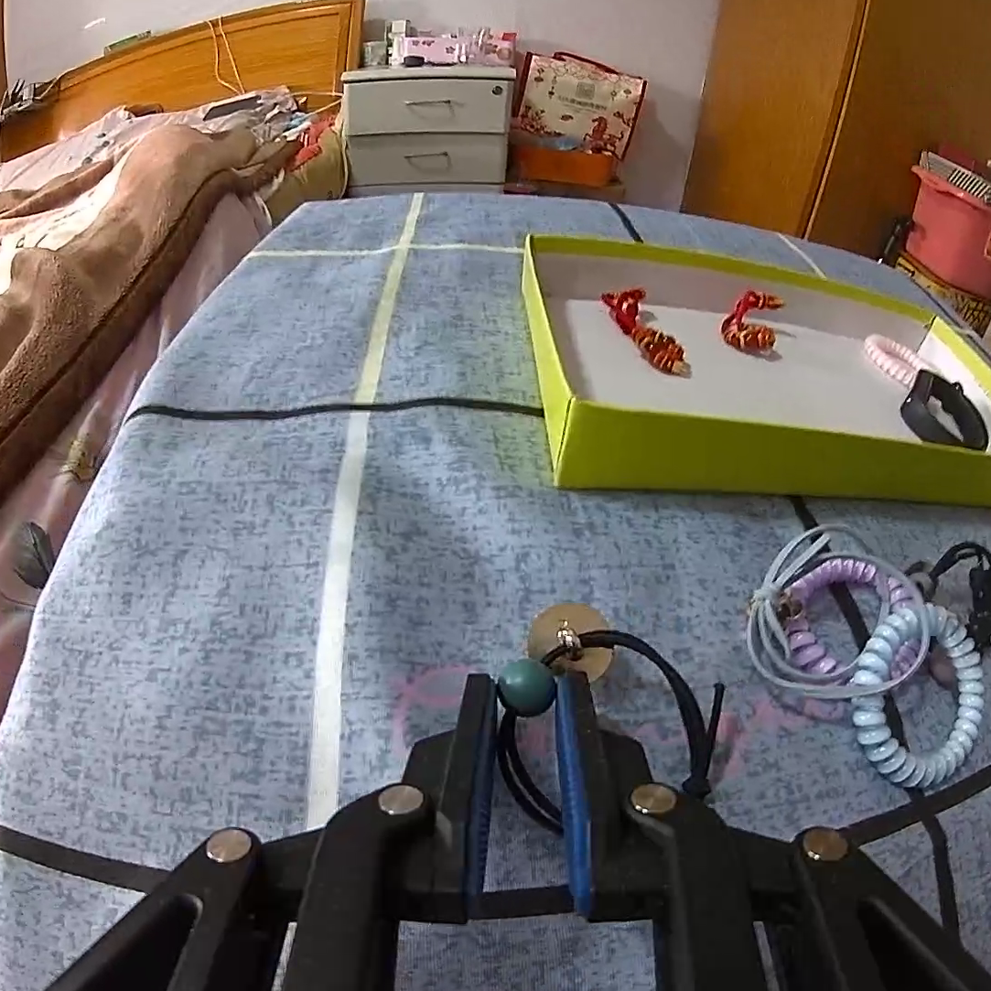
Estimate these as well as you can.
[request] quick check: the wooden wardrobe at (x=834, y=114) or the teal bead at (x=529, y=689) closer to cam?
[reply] the teal bead
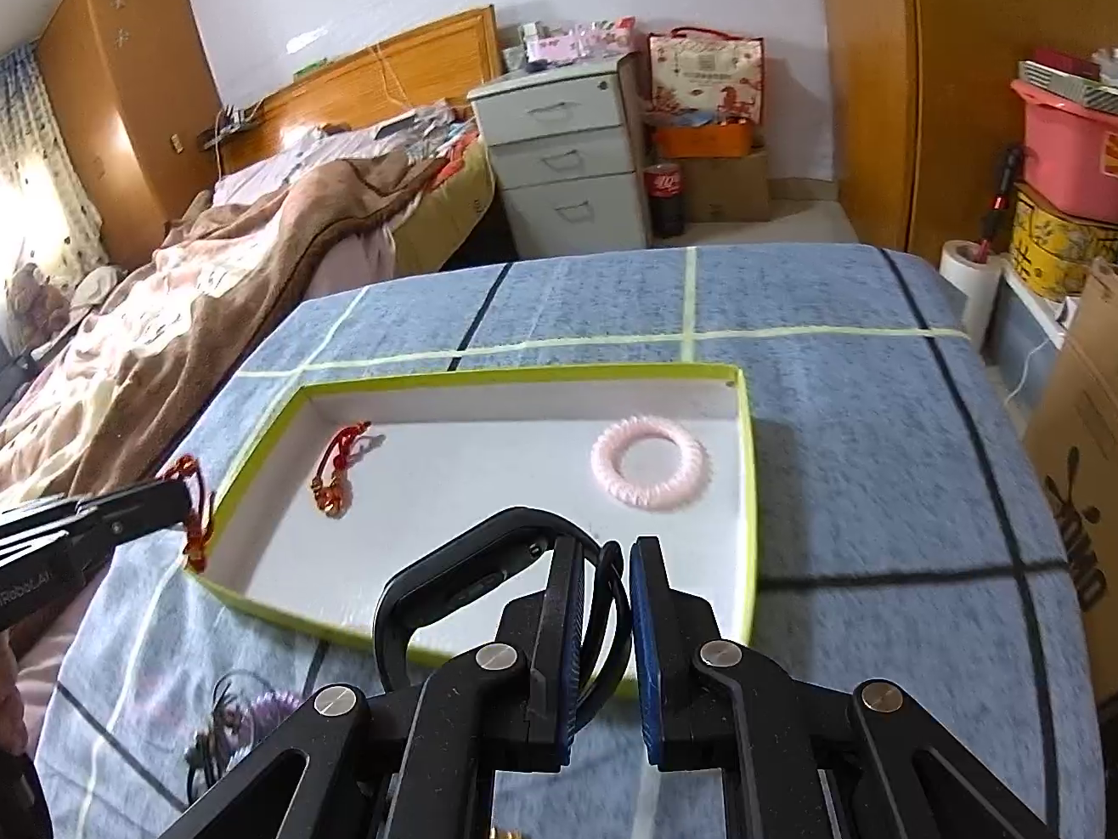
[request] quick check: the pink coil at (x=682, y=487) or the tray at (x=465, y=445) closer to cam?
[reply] the pink coil
